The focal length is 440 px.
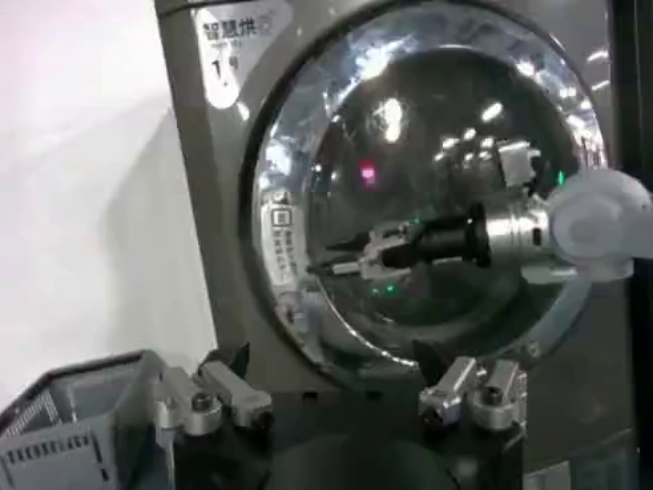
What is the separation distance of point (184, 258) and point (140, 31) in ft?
1.93

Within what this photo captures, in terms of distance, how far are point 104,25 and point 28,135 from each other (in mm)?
328

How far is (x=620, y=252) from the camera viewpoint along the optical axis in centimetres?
44.0

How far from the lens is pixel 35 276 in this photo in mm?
1084

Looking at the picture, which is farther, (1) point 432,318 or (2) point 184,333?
(2) point 184,333

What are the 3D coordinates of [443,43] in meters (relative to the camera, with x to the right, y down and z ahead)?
(0.155, -0.267, 0.588)

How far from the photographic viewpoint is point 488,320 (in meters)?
0.66

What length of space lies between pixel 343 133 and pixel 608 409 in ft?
2.16

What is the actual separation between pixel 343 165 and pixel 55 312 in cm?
92.1

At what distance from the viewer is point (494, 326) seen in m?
0.66

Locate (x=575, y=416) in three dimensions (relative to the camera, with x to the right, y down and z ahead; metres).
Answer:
(0.423, 0.291, 0.748)

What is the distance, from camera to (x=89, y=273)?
1117mm

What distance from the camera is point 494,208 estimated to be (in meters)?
0.48

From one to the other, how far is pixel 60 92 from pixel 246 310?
86.4 cm

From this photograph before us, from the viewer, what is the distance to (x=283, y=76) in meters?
0.55

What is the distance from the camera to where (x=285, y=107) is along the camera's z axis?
0.54 m

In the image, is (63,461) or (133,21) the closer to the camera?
(63,461)

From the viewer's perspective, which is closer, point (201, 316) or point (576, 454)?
point (576, 454)

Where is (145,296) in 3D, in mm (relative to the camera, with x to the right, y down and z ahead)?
(-484, 137, 1158)

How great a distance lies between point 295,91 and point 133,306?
0.85 metres

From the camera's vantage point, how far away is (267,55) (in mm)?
544
